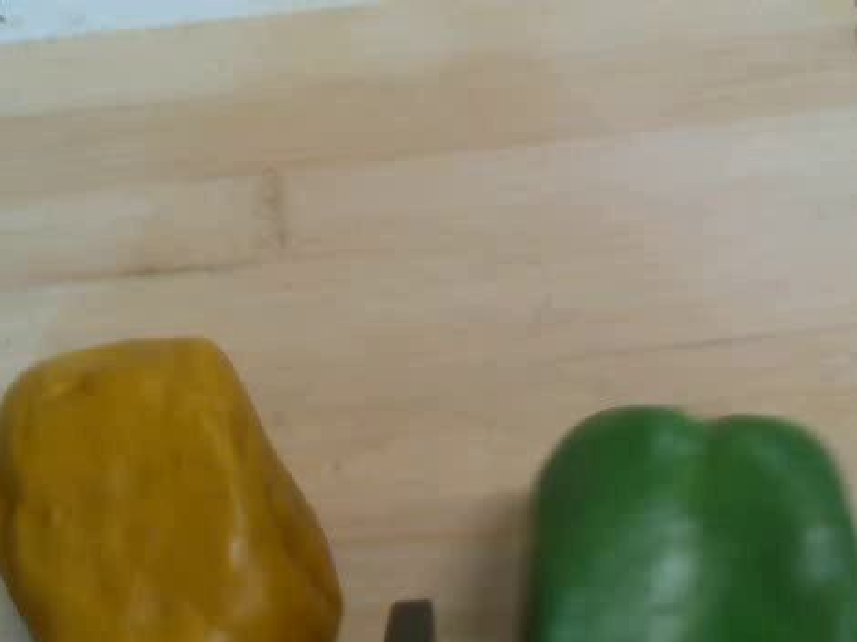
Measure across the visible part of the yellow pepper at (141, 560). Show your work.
Real size ≈ 5.7 cm
Endpoints: (18, 613), (302, 492)
Apparent size = √((302 - 18)² + (613 - 492)²) = 309 px
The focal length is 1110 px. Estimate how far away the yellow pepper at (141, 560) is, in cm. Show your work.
Depth = focal length × real size / apparent size = 1110 × 5.7 / 309 = 20.5 cm
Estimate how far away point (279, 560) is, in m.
0.212
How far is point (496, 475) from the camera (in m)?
0.257
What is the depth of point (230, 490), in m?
0.210
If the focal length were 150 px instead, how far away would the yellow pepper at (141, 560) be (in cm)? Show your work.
Depth = focal length × real size / apparent size = 150 × 5.7 / 309 = 2.8 cm
